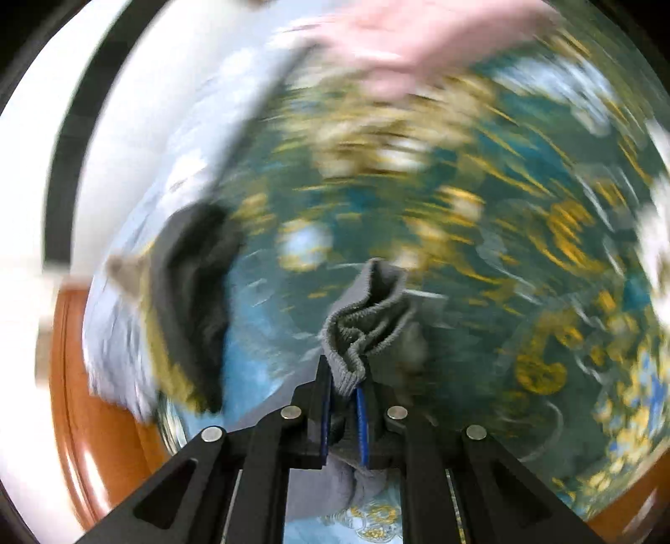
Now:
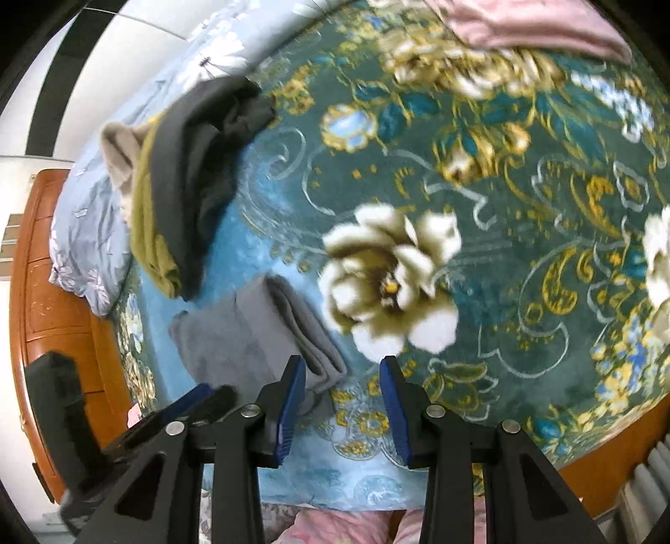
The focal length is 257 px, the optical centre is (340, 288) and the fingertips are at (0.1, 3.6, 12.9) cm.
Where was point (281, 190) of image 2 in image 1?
[263, 315]
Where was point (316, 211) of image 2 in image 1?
[292, 335]
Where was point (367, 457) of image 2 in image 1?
[386, 539]
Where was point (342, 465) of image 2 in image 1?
out of view
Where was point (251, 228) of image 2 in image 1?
[248, 352]
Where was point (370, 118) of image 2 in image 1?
[318, 230]
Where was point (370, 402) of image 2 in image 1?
[377, 498]
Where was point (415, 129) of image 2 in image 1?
[361, 231]
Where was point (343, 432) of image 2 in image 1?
[360, 521]
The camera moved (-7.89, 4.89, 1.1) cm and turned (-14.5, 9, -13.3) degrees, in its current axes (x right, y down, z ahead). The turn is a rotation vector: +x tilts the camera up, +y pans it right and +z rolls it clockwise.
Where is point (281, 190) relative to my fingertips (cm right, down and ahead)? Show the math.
Match in image 1: (263, 315)
Lens distortion: small
With the camera's turn undone = (263, 315) rotated by (14.5, -9, 13.3) degrees = (218, 225)
Shift in x = 218 − 281 = -63 px
Pixels from centre = 218 − 340 = -122 px
Depth = (focal length × move right − pixels from centre × move ahead) ÷ shift = (257 × (-7.89) − (-122) × 1.1) ÷ (-63) = (-2027.73 − (-134.2)) ÷ (-63) = -1893.53 ÷ (-63) = 30.1 cm
Right of the camera ≈ -7.4 cm
Down from the camera ≈ -12.4 cm
Offset = (right, down, depth) − fingertips = (-7.4, -12.4, 30.1) − (0.1, 3.6, 12.9) = (-7.5, -16.0, 17.2) cm
Between the fingers? no
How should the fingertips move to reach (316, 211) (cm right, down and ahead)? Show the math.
Match in image 1: (292, 335)
Lens distortion: small
With the camera's turn undone = (292, 335) rotated by (14.5, -9, 13.3) degrees = (247, 253)
Shift in x = 247 − 316 = -69 px
Pixels from centre = 247 − 340 = -93 px
Depth = (focal length × move right − pixels from centre × move ahead) ÷ shift = (257 × (-7.89) − (-93) × 1.1) ÷ (-69) = (-2027.73 − (-102.3)) ÷ (-69) = -1925.43 ÷ (-69) = 27.9 cm
Right of the camera ≈ -2.7 cm
Down from the camera ≈ -8.7 cm
Offset = (right, down, depth) − fingertips = (-2.7, -8.7, 27.9) − (0.1, 3.6, 12.9) = (-2.8, -12.3, 15.0) cm
Between the fingers? no
